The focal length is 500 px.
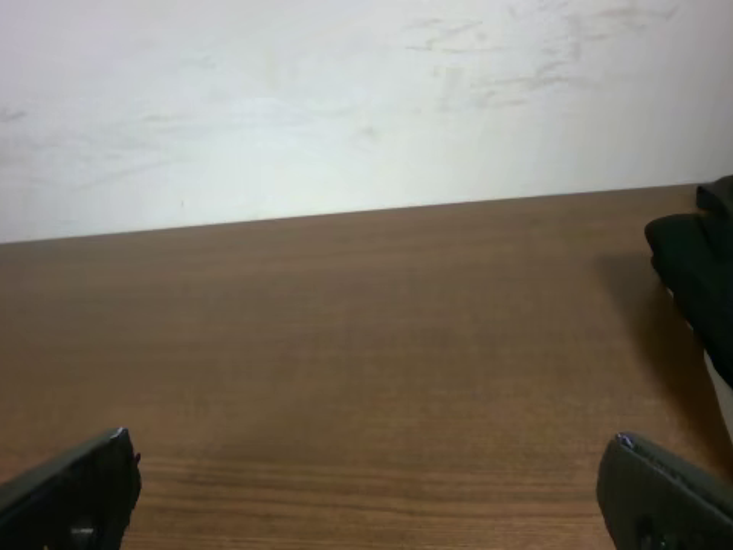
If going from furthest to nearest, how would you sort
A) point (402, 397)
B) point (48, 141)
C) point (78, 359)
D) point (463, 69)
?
point (48, 141) > point (463, 69) > point (78, 359) > point (402, 397)

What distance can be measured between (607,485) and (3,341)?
1.889 feet

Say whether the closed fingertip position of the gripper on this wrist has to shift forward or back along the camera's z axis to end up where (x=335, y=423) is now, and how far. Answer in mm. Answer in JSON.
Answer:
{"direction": "forward", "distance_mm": 239}

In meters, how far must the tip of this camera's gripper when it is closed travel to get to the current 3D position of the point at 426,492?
0.207

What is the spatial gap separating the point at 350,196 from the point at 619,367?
15.71 inches

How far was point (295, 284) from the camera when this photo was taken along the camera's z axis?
509mm

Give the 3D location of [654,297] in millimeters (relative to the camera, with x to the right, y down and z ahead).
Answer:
(238, 18, 407)

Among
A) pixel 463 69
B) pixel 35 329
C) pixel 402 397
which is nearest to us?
pixel 402 397

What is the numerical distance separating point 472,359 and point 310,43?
0.405m

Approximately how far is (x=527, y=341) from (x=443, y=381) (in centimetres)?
7.7

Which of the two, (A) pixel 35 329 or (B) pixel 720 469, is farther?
(A) pixel 35 329

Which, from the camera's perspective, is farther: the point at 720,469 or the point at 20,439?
the point at 20,439

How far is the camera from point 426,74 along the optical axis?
566 mm

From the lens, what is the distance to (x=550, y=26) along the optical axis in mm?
531

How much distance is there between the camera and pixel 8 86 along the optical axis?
0.624 m

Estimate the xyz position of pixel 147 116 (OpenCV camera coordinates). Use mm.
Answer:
(-277, -200, 624)

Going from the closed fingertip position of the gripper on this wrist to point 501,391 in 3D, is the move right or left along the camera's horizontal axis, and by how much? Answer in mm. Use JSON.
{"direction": "right", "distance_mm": 92}

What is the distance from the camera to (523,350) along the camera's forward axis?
1.220 ft

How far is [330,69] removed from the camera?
57.4cm

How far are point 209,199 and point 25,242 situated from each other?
30.8 centimetres

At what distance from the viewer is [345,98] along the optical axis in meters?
0.588

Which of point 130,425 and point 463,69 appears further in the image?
point 463,69

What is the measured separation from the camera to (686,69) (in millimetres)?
536

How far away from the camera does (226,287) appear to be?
1.718 feet

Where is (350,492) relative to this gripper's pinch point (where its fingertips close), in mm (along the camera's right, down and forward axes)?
(-9, 91, 191)

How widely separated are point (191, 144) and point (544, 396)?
0.523m

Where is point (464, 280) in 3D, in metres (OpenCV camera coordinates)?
(0.093, 0.005, 0.469)
